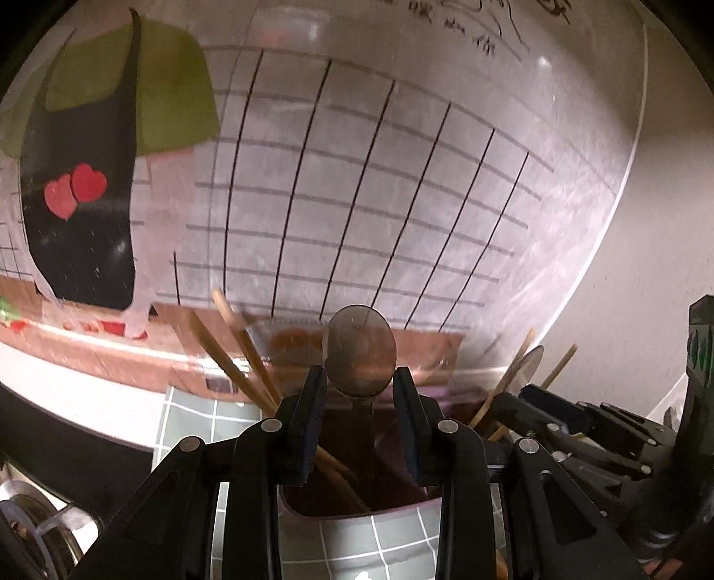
**For the log: distance between the spot at <505, 283> and the spot at <474, 202>, in cm? Number only.**
10.3

**Could you check if the spot at <474, 202> is closer to the camera than 40 cm?**
yes

**distance from camera to the spot at <299, 290>, in cm? Number only.**
20.8

**Which one is more distant from the lens: the spot at <342, 201> or the spot at <275, 120>?**
spot at <342, 201>

**How far does the spot at <374, 163> sit from the spot at <299, 290>, in cm? Number only.**
10.8

**How far from the camera would you say the spot at <374, 163> is, in cm? Number only.**
16.0

**Tell me the distance between the camera and the spot at <527, 412>. (Unit: cm) Number only.**
12.3

**Give me the depth of the spot at <505, 283>. (Unit: cm) Number only.**
24.9

